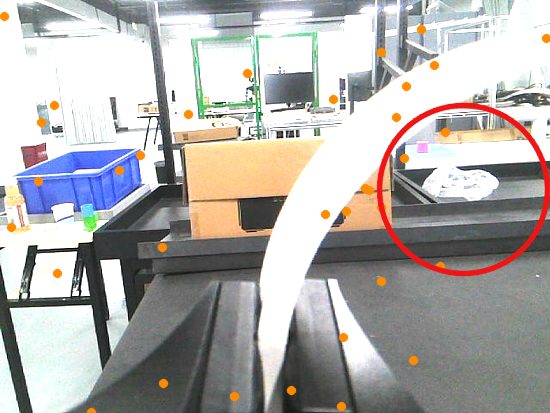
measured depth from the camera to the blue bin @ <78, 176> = 1.51 m.
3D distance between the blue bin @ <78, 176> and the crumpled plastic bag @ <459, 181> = 1.45 m.
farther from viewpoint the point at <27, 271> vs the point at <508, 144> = The point at <508, 144>.
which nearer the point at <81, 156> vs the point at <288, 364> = The point at <288, 364>.
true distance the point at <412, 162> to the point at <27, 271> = 1.79 m.
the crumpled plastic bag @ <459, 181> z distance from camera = 1.70 m.
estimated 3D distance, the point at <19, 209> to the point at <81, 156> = 0.50 m.
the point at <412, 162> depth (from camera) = 2.20 m.
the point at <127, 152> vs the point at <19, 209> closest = The point at <19, 209>.
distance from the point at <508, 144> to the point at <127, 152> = 2.16 m.
